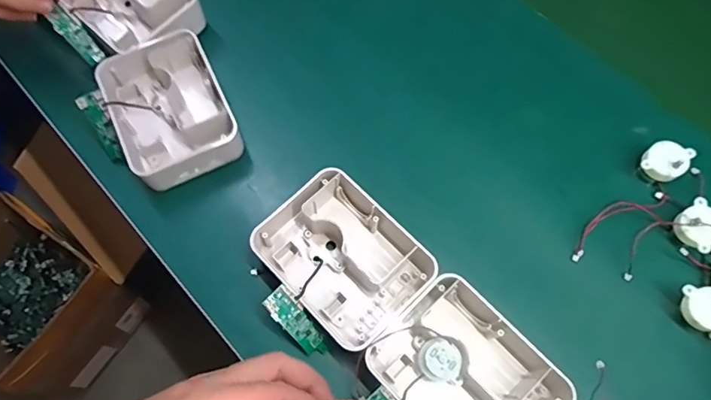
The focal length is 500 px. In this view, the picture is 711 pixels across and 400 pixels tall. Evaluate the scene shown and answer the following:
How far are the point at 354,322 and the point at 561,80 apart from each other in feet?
0.970

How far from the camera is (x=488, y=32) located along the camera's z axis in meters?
0.484

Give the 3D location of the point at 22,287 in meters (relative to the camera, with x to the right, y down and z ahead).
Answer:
(-0.709, 0.187, 0.991)

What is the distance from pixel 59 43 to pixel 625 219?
555mm

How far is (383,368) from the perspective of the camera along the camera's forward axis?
0.386m

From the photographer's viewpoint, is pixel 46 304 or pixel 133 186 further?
pixel 46 304

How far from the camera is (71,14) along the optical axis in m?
0.470

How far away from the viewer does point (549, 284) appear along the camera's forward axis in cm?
42.8

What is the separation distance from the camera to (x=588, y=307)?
1.372 feet

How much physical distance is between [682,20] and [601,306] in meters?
0.379

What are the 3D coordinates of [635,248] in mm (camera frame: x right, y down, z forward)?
(229, 41, 426)

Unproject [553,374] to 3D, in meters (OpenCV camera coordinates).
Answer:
(0.146, 0.130, 0.374)

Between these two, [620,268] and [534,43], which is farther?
[534,43]

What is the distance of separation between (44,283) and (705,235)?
3.659ft

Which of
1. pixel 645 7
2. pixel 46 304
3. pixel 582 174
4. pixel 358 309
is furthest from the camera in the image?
pixel 46 304

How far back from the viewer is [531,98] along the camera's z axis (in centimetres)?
48.2

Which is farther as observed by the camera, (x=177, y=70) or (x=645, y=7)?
(x=645, y=7)

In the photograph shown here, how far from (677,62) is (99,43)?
63.7 centimetres

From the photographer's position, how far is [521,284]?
1.411 ft

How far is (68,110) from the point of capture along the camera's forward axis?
0.494 meters

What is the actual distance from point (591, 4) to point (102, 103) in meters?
0.557

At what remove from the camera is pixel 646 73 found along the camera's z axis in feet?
2.044

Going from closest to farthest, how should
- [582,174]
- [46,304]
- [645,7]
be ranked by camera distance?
1. [582,174]
2. [645,7]
3. [46,304]
